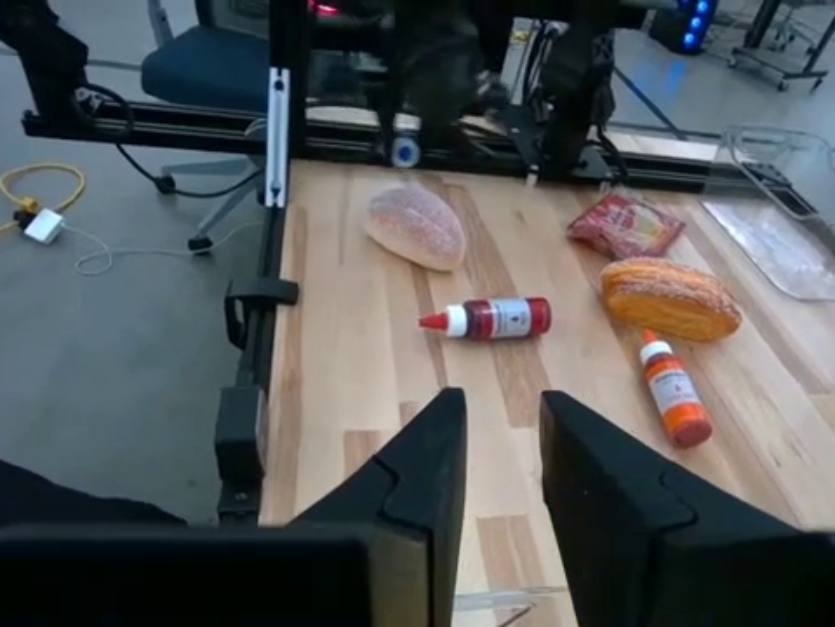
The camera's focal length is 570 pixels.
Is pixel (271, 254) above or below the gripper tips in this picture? above
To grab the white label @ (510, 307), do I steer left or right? right
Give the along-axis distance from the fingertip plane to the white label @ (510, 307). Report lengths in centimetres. 38.0
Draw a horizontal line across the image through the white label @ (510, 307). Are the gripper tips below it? yes
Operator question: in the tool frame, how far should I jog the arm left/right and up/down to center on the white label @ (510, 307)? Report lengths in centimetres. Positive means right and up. (4.2, -11.4)
